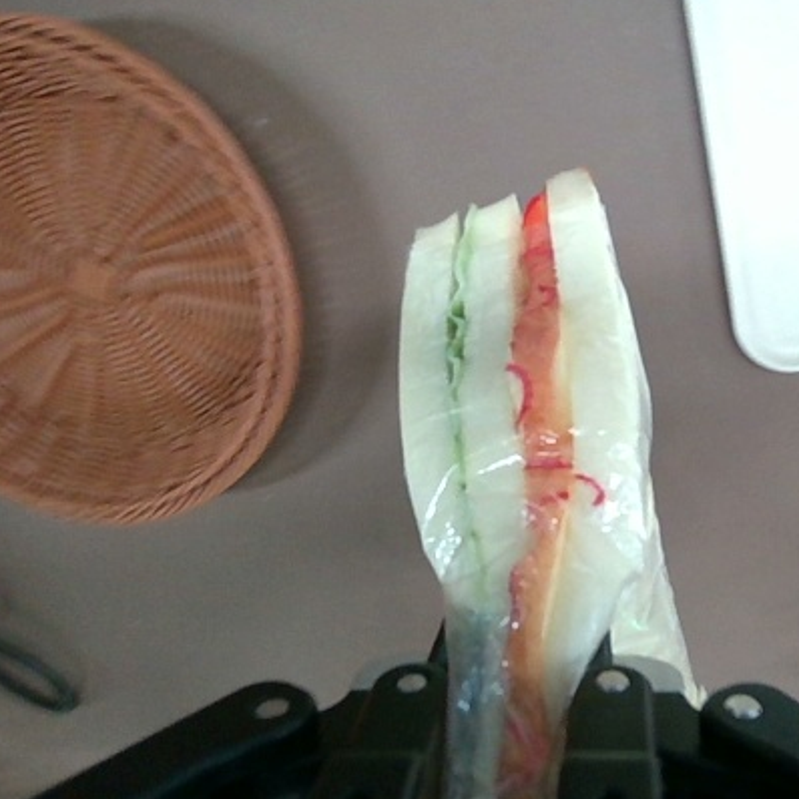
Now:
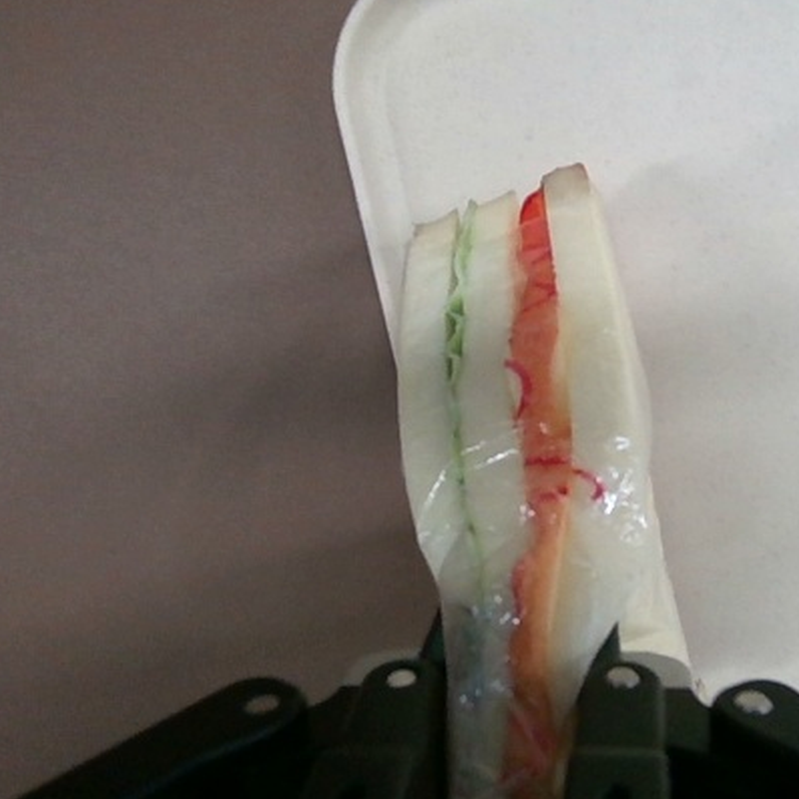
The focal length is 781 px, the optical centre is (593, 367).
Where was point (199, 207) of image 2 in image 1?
[588, 9]
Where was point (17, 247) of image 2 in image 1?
[483, 34]
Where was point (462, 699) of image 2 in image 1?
on the gripper
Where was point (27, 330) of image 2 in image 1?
[484, 82]
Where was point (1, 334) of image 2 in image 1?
[469, 84]
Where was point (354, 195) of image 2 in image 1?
[675, 2]
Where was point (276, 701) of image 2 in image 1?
on the gripper
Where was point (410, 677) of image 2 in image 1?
on the gripper
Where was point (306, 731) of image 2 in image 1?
on the gripper
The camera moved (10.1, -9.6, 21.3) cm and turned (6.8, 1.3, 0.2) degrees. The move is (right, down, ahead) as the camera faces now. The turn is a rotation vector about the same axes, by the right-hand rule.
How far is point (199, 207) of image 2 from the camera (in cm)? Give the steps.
Same point in image 1: (588, 9)
Lens distortion: small
Corrected for the turn = (588, 9) rotated by (-6.8, -1.3, -0.2) degrees = (570, 116)
Shift in x = 570 - 199 = 371 px
Pixels from centre = 570 - 593 = -23 px
Depth = (focal length · move right - pixels from centre · move ahead) / shift = (781 · 10.1 - (-23) · 21.3) / 371 = (7888.1 - (-489.9)) / 371 = 8378 / 371 = 22.6 cm
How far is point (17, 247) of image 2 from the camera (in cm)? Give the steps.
Same point in image 1: (483, 34)
Lens distortion: small
Corrected for the turn = (483, 34) rotated by (-6.8, -1.3, -0.2) degrees = (469, 138)
Shift in x = 469 - 17 = 452 px
Pixels from centre = 469 - 593 = -124 px
Depth = (focal length · move right - pixels from centre · move ahead) / shift = (781 · 10.1 - (-124) · 21.3) / 452 = (7888.1 - (-2641.2)) / 452 = 10529.3 / 452 = 23.3 cm
